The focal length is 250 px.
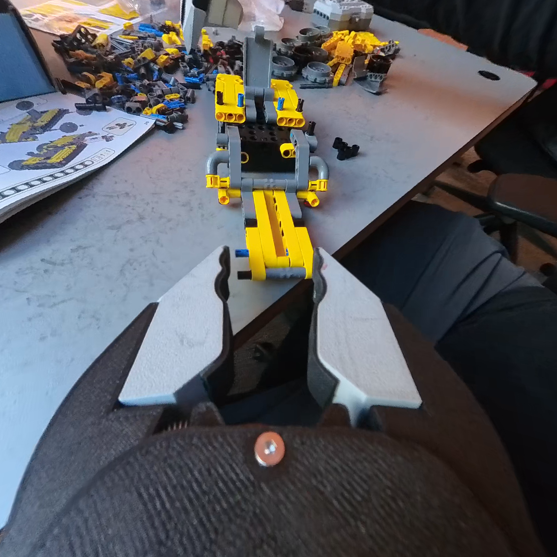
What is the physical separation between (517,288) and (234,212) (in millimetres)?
298

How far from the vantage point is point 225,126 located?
19.4cm

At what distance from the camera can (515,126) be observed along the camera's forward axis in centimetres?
78.3

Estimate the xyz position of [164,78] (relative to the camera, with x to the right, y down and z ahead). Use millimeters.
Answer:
(-120, -211, 259)

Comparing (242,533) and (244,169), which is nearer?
(242,533)

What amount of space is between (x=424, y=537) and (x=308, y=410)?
172mm

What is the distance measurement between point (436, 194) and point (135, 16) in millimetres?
1430

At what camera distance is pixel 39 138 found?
0.194 m

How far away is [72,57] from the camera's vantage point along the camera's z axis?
0.863 feet

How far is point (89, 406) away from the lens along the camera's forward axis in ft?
0.198

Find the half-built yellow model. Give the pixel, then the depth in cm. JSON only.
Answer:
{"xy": [266, 167], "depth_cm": 18.8}

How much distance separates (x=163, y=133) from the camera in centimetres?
22.3

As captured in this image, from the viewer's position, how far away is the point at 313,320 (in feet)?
0.283

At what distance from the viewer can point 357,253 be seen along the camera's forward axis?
31.6 cm

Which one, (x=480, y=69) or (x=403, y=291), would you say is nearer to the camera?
(x=403, y=291)

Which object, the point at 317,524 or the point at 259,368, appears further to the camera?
the point at 259,368

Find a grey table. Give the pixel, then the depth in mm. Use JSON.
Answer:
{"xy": [85, 281], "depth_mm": 142}

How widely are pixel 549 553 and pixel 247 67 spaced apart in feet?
1.088

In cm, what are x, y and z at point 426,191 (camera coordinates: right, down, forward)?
(76.3, -44.8, 131.1)
